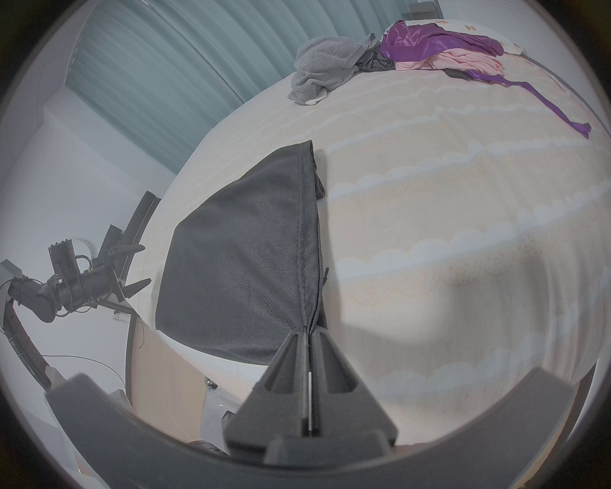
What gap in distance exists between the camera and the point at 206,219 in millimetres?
207

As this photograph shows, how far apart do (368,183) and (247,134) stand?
0.43 meters

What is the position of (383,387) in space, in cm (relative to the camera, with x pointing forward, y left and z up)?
(7.0, -4.4, -8.0)

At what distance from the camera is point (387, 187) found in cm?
12.6

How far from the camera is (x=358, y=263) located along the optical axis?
0.365 ft

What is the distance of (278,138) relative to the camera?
27.2cm

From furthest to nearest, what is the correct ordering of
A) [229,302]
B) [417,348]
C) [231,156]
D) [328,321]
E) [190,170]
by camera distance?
[190,170] > [231,156] > [229,302] > [328,321] > [417,348]

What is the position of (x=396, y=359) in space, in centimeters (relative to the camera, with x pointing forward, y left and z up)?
(7.4, -5.1, -6.4)

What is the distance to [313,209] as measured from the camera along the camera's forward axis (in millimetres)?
130

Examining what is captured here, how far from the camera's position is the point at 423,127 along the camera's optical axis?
0.428 ft

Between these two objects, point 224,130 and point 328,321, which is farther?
point 224,130

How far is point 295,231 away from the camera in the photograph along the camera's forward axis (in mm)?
129

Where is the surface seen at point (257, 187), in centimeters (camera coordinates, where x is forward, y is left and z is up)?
(17.6, 5.4, 6.5)

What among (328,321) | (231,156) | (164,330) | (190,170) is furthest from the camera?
(190,170)

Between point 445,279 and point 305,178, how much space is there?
135 mm

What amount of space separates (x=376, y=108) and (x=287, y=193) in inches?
7.42

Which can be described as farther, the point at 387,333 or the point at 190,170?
the point at 190,170

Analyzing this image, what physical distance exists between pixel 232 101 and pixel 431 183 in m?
1.83

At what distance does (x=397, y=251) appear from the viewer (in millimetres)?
101

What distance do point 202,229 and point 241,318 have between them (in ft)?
0.47

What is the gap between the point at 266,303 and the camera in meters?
0.11

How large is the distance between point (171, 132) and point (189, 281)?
2327 millimetres

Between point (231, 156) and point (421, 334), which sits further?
point (231, 156)
